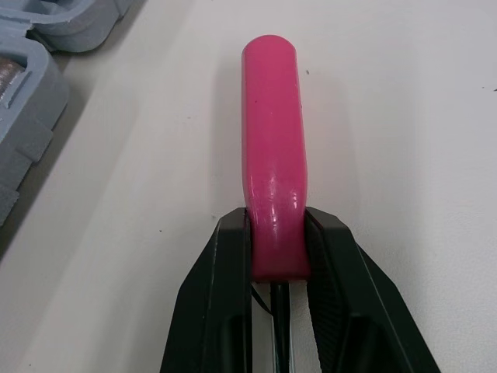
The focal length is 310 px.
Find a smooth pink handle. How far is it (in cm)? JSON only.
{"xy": [275, 167], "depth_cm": 9.2}
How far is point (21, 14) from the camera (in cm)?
12.6
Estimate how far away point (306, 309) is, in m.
0.088
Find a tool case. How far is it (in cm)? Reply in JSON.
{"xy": [36, 27], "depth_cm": 12.3}
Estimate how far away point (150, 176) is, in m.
0.113
